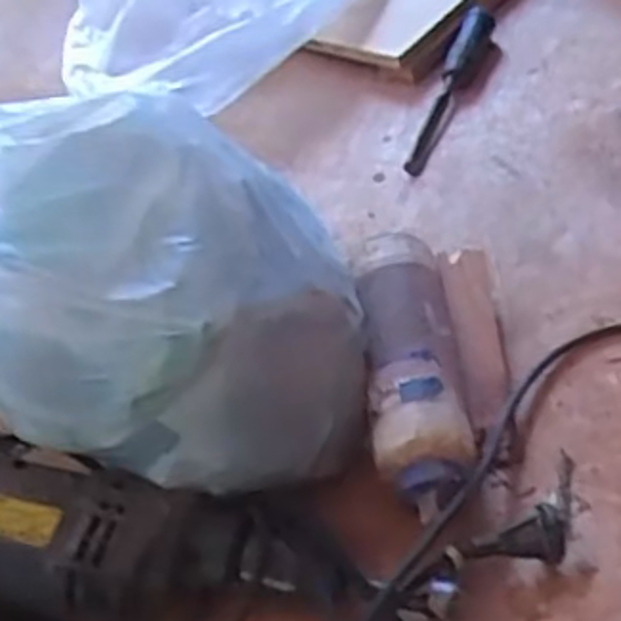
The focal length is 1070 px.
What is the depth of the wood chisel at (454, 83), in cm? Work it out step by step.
Edges: (489, 11), (407, 174)
Physical span ~ 15.6 cm
Apparent span = sqrt((489 - 407)**2 + (174 - 11)**2) = 182 px
Distance from the camera = focal length * physical span / apparent span = 1070 * 15.6 / 182 = 91.7 cm
